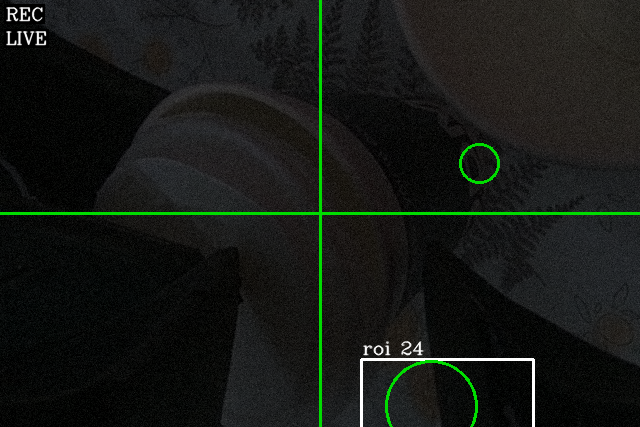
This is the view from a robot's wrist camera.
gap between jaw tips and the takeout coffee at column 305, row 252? about 1.7 cm
